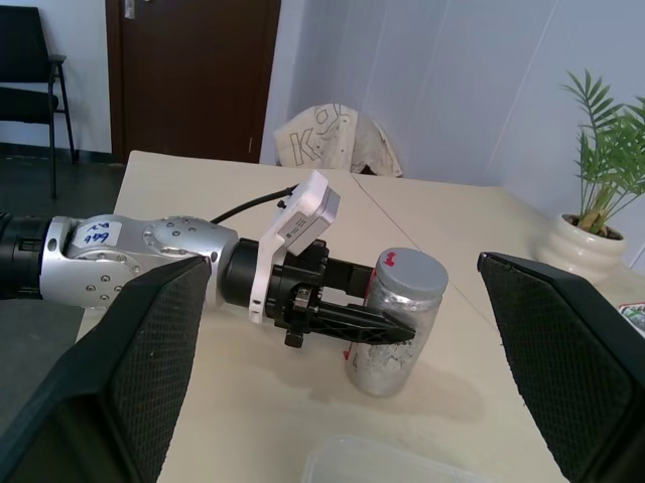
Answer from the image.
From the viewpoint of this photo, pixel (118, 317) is 67 mm away.
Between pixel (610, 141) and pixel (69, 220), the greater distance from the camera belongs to pixel (610, 141).
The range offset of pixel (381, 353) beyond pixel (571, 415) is 220 mm.
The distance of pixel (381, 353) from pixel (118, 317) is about 245 mm.
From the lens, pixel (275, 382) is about 298 mm away.
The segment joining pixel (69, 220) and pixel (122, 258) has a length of 47 mm.
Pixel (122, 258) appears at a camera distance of 254 mm.
